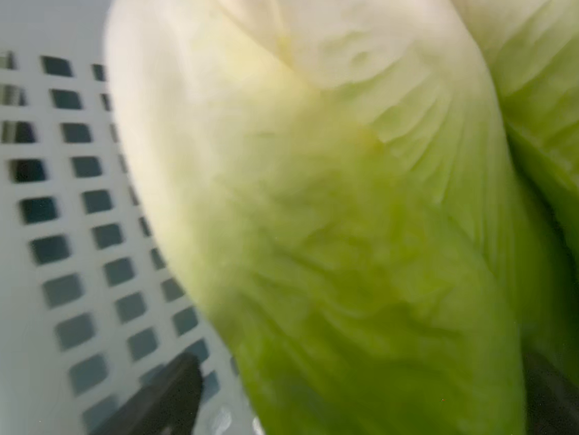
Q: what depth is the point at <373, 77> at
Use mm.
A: It's about 66 mm away.
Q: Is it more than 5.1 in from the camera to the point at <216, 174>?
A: No
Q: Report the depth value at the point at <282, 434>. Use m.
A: 0.080 m, roughly.
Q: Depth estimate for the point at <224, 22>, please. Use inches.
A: It's roughly 2.6 in from the lens.
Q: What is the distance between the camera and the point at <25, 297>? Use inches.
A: Roughly 3.7 in from the viewpoint.
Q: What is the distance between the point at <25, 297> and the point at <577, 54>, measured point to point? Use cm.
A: approx 13.2 cm
